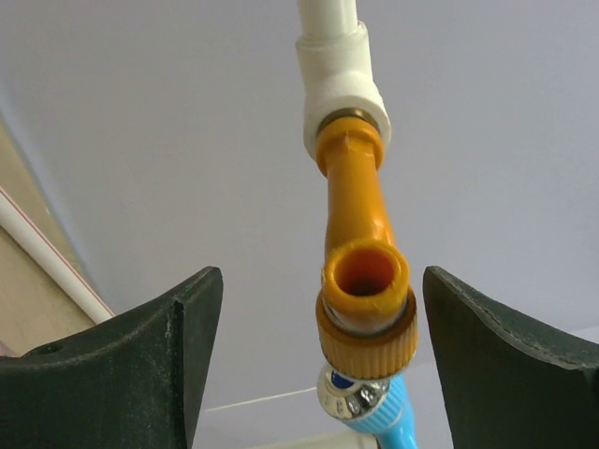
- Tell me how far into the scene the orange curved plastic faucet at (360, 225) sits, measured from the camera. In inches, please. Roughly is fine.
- 5 inches
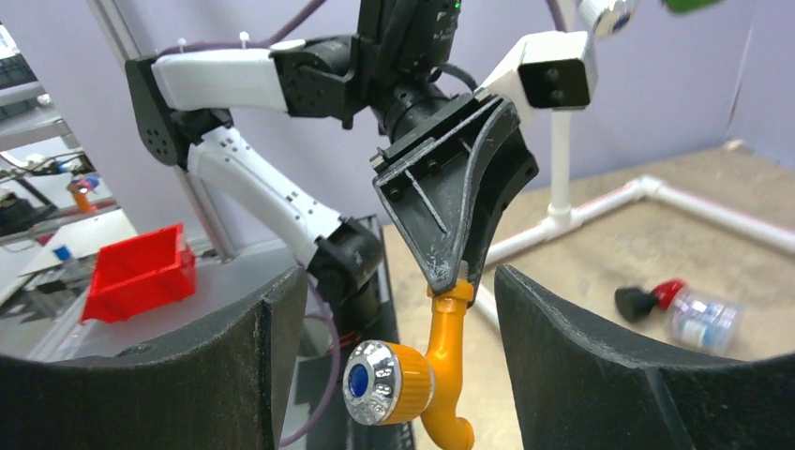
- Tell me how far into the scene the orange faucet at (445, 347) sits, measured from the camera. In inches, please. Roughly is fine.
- 9 inches
